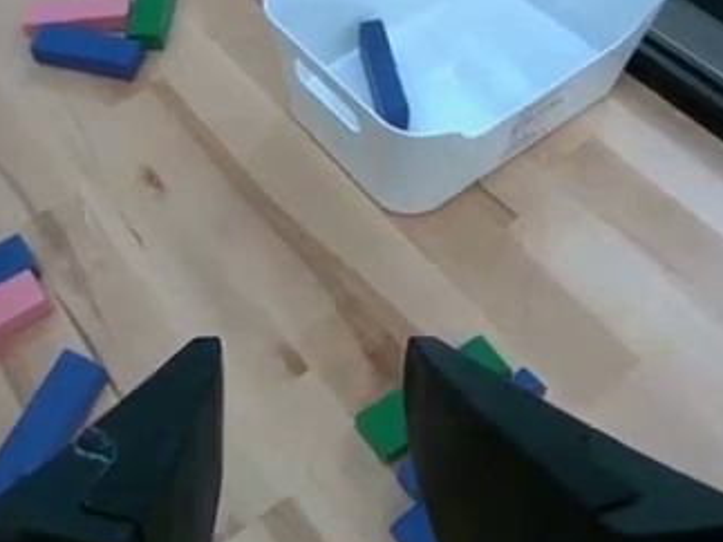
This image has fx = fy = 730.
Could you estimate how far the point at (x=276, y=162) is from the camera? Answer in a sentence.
Looking through the camera, the point at (x=276, y=162) is about 17.0 inches away.
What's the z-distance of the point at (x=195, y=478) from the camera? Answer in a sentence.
From where the picture was taken, the point at (x=195, y=478) is about 3.1 inches away.
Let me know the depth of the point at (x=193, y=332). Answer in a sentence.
By my estimate, the point at (x=193, y=332) is 14.8 inches from the camera.
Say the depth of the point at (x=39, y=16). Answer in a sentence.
The distance from the camera to the point at (x=39, y=16) is 18.6 inches.
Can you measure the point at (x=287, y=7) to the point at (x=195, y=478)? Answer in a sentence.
The vector from the point at (x=287, y=7) to the point at (x=195, y=478) has a length of 14.6 inches.
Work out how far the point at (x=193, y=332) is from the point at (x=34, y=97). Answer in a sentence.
Taking depth into account, the point at (x=193, y=332) and the point at (x=34, y=97) are 8.3 inches apart.
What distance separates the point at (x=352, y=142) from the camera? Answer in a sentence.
Measured from the camera, the point at (x=352, y=142) is 15.5 inches away.
